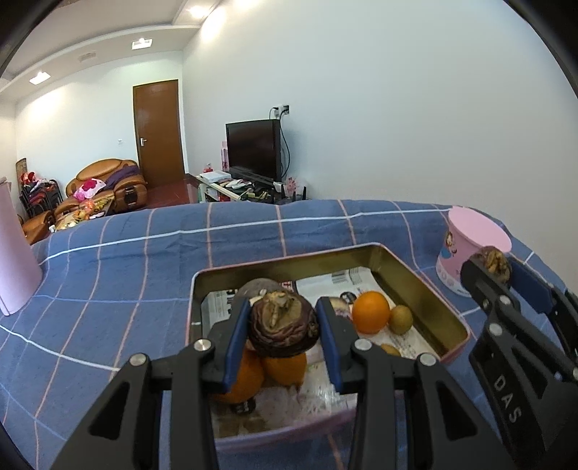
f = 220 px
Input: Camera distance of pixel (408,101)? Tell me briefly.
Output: The depth of pixel (408,101) is 28.7 in.
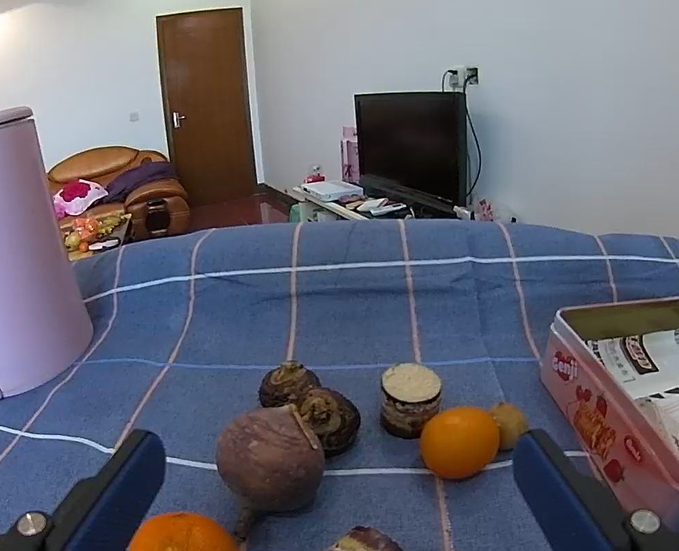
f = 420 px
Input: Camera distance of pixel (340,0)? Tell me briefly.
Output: The depth of pixel (340,0) is 87.6 in.
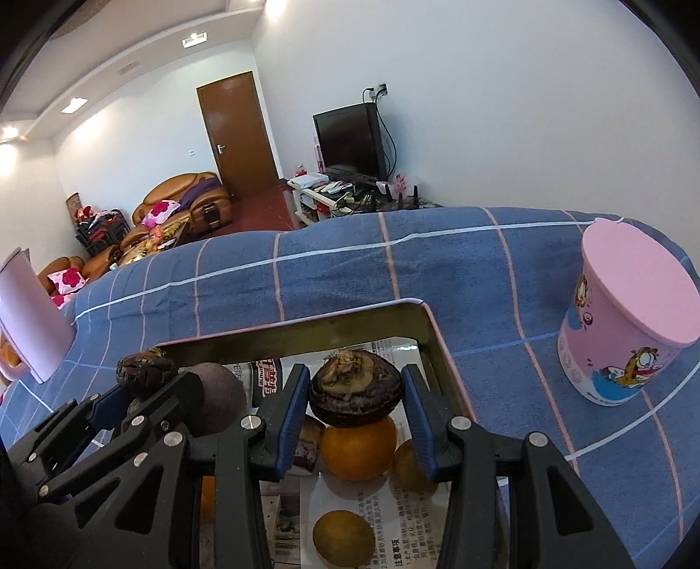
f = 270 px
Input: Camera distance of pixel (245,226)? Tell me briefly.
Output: The depth of pixel (245,226) is 108.6 in.
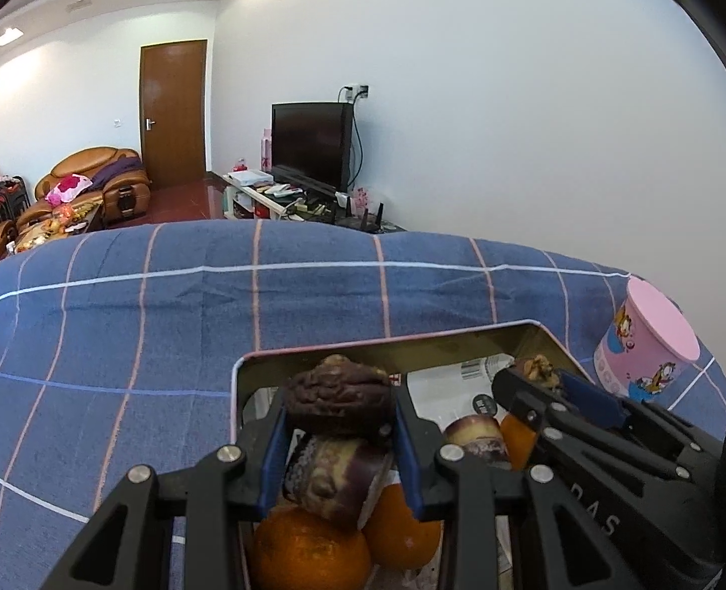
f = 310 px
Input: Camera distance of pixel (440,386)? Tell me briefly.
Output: The depth of pixel (440,386) is 7.4 in.
